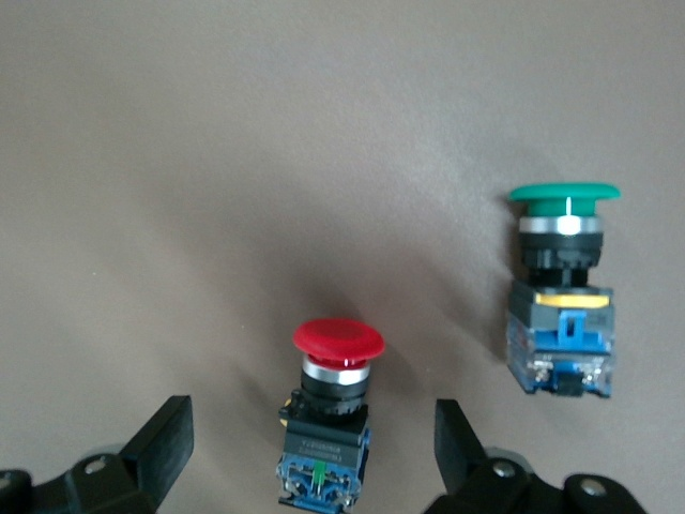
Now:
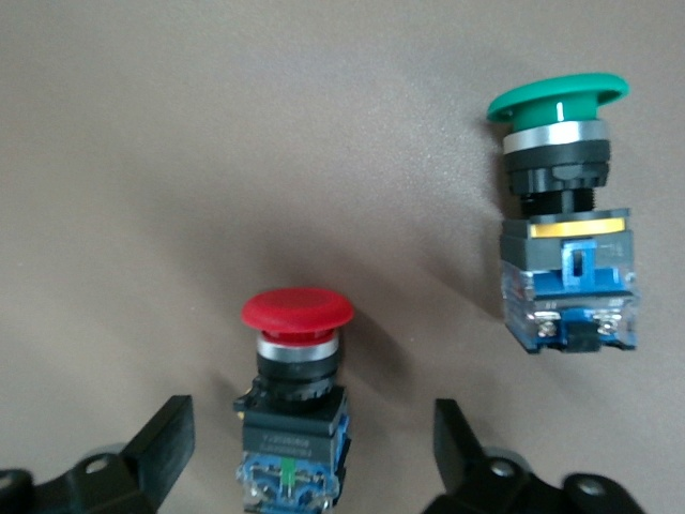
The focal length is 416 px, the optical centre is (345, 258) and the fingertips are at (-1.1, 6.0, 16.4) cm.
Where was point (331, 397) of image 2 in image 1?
[360, 413]
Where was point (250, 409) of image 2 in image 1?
[293, 418]
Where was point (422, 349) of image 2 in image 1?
[435, 378]
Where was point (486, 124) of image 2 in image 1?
[505, 201]
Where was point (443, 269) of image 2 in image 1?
[459, 314]
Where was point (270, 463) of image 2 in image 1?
[305, 464]
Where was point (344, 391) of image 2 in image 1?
[368, 408]
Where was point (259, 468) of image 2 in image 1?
[295, 467]
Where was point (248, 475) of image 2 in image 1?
[285, 473]
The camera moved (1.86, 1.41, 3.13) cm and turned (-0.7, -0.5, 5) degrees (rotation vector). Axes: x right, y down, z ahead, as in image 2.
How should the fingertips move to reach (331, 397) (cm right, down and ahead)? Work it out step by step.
In image 1: (360, 413)
Lens distortion: small
Without the rotation = (360, 413) rotated by (0.7, 0.5, -5) degrees = (377, 405)
Shift in x = 377 − 331 = 46 px
Pixels from centre = 377 − 345 = 32 px
Depth = (focal length × move right − pixels from centre × move ahead) / shift = (416 × 1.86 − 32 × 3.13) / 46 = (773.76 − 100.16) / 46 = 673.6 / 46 = 14.6 cm
Right of the camera = (x − centre x) × depth / focal length = (331 − 345) × 14.6 / 416 = -0.5 cm
Down from the camera = (y − centre y) × depth / focal length = (397 − 258) × 14.6 / 416 = 4.9 cm
From the fingertips = (right, down, depth) − fingertips = (-0.5, 4.9, 14.6) − (-1.1, 6.0, 16.4) = (0.6, -1.1, -1.8) cm
Between the fingers? maybe
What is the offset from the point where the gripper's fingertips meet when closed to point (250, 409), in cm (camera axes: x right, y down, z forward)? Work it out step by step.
In image 1: (293, 418)
Lens distortion: small
Without the rotation = (293, 418) rotated by (0.7, 0.5, -5) degrees = (311, 416)
Shift in x = 311 − 250 = 61 px
Pixels from centre = 311 − 345 = -34 px
Depth = (focal length × move right − pixels from centre × move ahead) / shift = (416 × 1.86 − (-34) × 3.13) / 61 = (773.76 − (-106.42)) / 61 = 880.18 / 61 = 14.4 cm
Right of the camera = (x − centre x) × depth / focal length = (250 − 345) × 14.4 / 416 = -3.3 cm
Down from the camera = (y − centre y) × depth / focal length = (409 − 258) × 14.4 / 416 = 5.2 cm
From the fingertips = (right, down, depth) − fingertips = (-3.3, 5.2, 14.4) − (-1.1, 6.0, 16.4) = (-2.2, -0.8, -2.0) cm
Between the fingers? maybe
